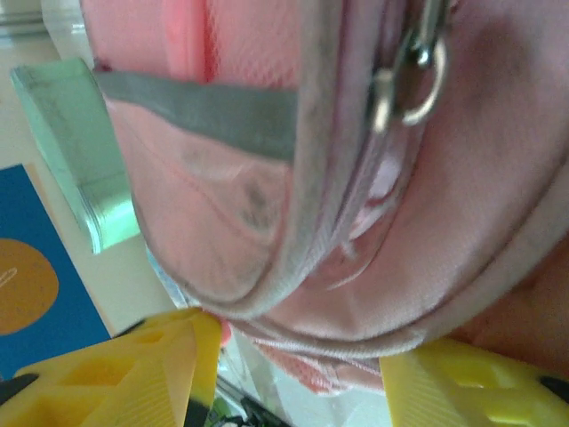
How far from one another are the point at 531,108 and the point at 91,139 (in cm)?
52.5

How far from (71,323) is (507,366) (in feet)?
2.391

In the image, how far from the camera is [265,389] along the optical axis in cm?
45.3

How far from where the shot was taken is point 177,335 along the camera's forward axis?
0.082 m

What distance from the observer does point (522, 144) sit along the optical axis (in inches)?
1.91

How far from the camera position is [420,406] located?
0.067 metres

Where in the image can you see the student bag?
(373,250)

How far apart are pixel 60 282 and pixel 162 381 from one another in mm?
682

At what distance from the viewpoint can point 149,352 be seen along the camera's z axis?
7.3 cm

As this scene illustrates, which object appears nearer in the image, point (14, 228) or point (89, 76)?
point (89, 76)

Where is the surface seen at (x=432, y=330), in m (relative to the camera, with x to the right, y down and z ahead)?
(0.029, 0.023, 0.068)

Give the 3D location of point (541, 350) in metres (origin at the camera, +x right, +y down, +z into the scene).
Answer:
(0.051, 0.027, 0.068)

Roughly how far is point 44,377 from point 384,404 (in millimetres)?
235

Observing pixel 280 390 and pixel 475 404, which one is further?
pixel 280 390

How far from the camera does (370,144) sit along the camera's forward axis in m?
0.054

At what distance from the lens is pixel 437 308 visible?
6.5 centimetres

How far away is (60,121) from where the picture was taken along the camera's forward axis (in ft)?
1.530

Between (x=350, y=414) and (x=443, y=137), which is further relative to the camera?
(x=350, y=414)
